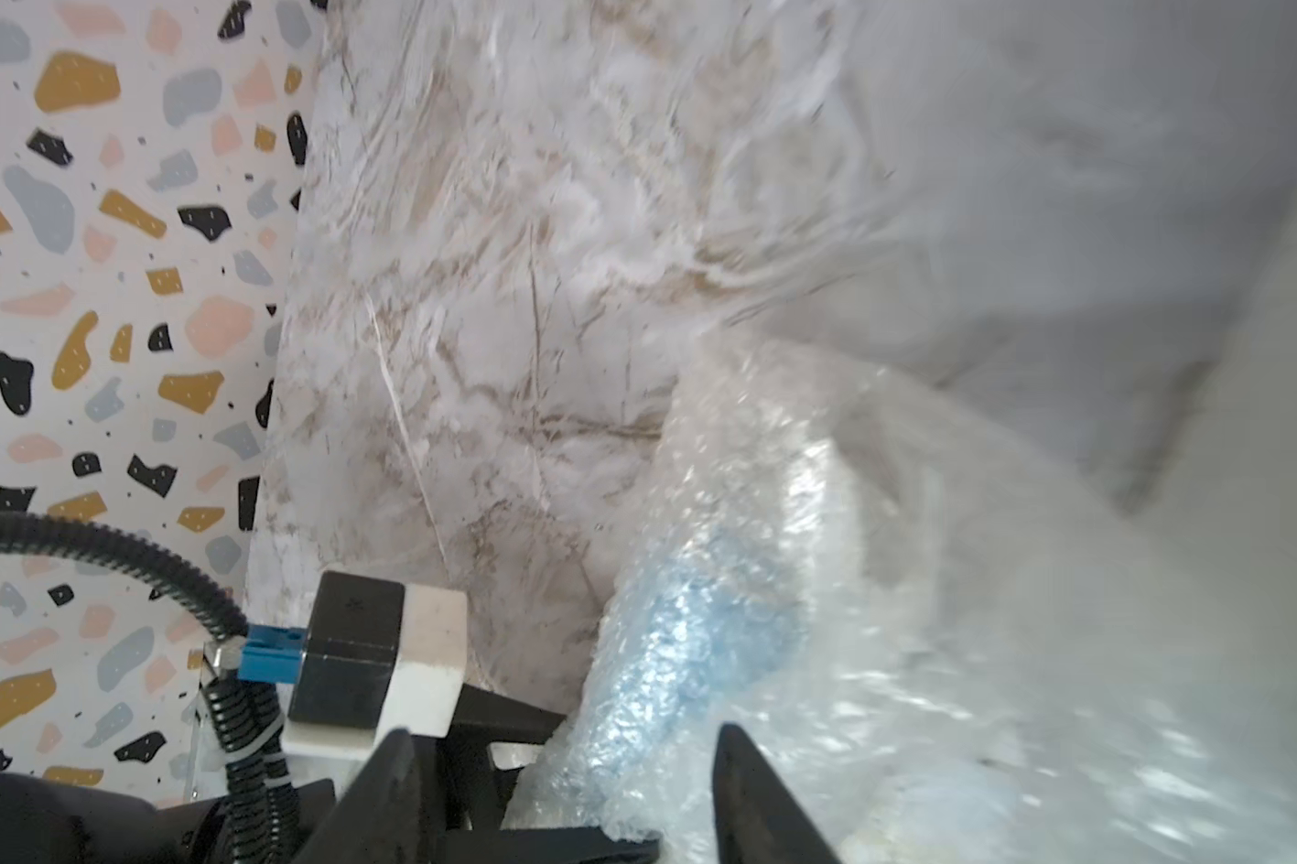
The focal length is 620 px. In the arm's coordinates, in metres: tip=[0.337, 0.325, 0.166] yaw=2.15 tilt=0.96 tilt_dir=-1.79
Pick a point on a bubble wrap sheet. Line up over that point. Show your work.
Bubble wrap sheet: pixel (1049, 834)
Going straight down, the gripper lands at: (892, 637)
Offset right in the image ~ 0.037 m
Offset up in the image ~ -0.044 m
Image right, in the arm's axes = (cos(yaw), sin(yaw)) = (cos(2.15), sin(2.15)) = (-0.547, 0.837)
Image up, in the arm's axes = (-sin(yaw), cos(yaw)) = (-0.837, -0.547)
Move = offset right * image right + offset up * image up = 0.037 * (-0.547, 0.837) + (-0.044) * (-0.837, -0.547) = (0.017, 0.055) m
Target = tip + move = (0.337, 0.325) + (0.017, 0.055) = (0.354, 0.380) m
Distance to move = sqrt(0.017**2 + 0.055**2) = 0.058 m
Lined up to begin with (within 0.02 m)? 0.058 >= 0.02, so no
